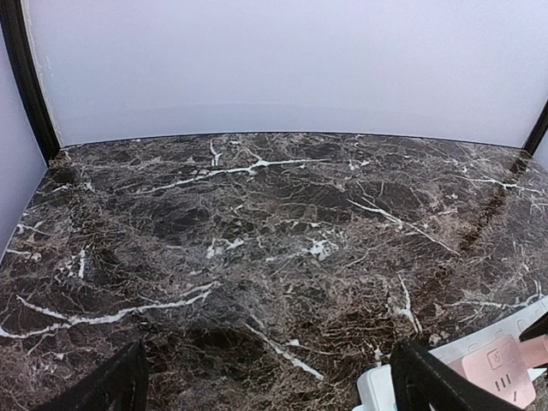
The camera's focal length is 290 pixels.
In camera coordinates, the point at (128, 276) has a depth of 0.276 m.
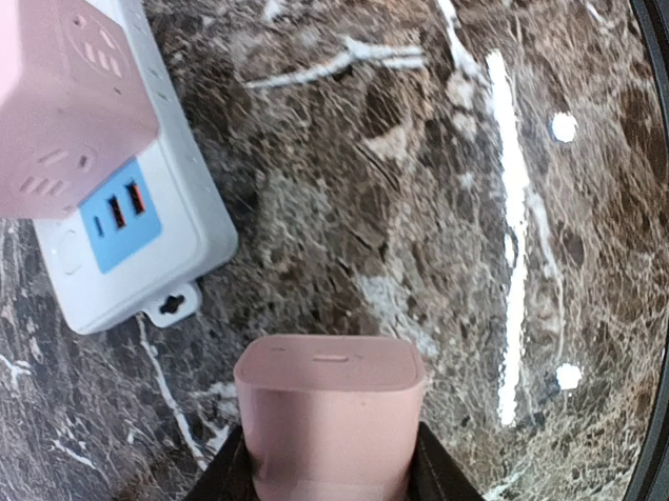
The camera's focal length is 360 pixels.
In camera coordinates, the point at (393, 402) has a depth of 0.067 m.
